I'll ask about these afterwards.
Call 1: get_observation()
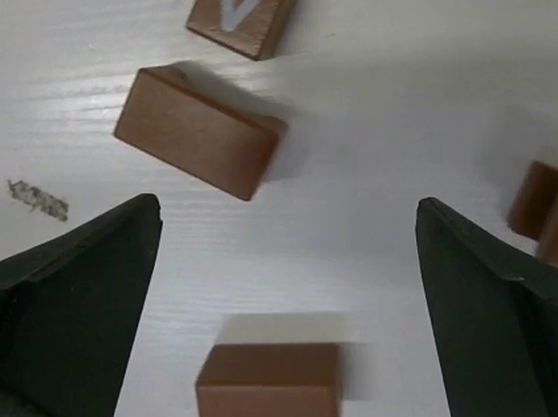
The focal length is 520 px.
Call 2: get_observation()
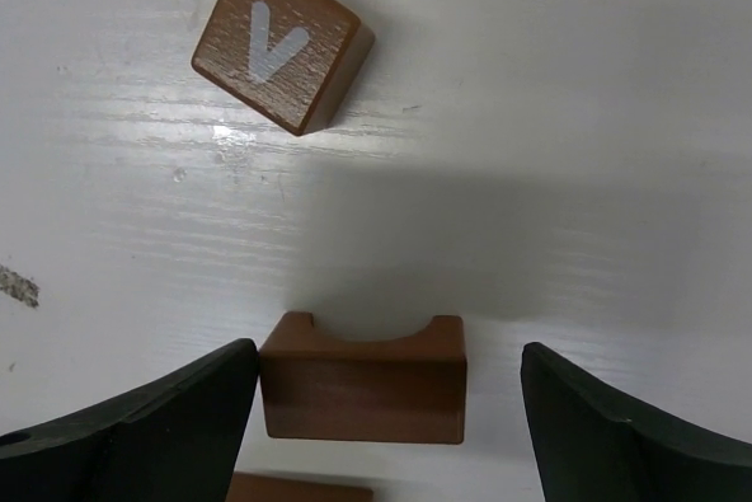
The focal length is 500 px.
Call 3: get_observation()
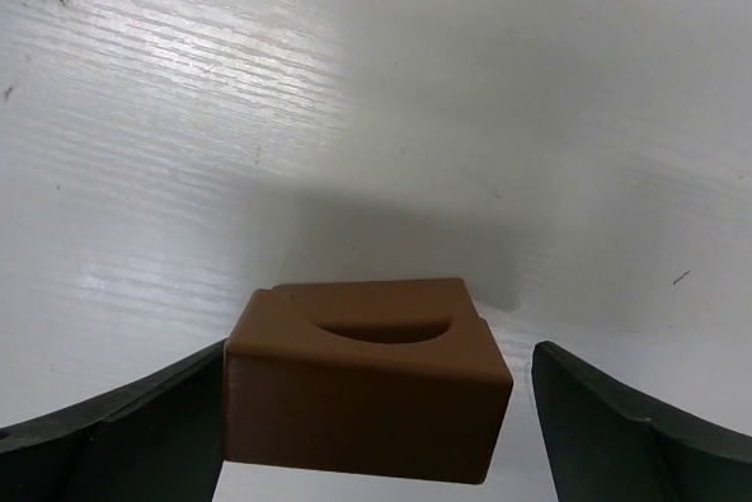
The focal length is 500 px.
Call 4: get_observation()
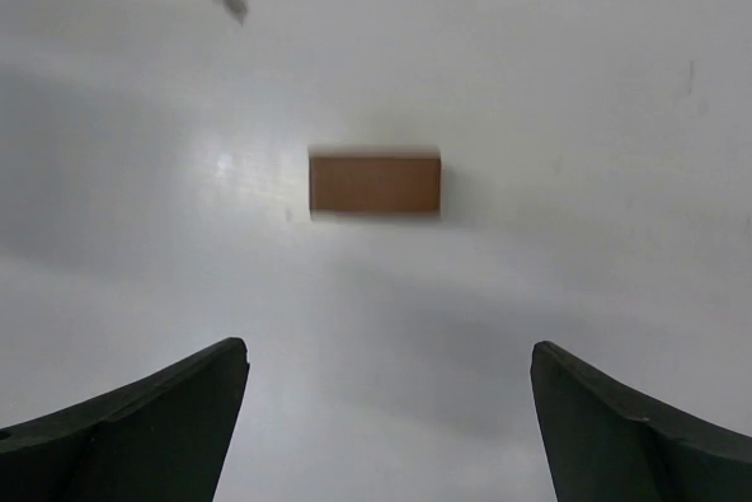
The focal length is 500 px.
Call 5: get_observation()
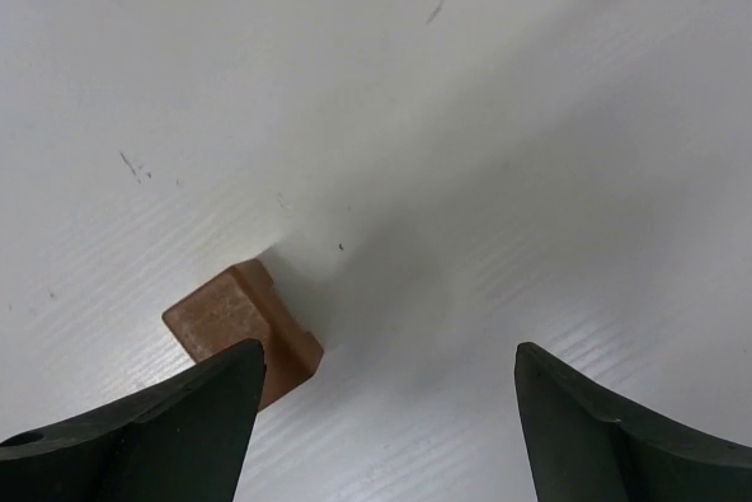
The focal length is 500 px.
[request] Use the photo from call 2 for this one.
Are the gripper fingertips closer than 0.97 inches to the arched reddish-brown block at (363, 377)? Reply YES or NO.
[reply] YES
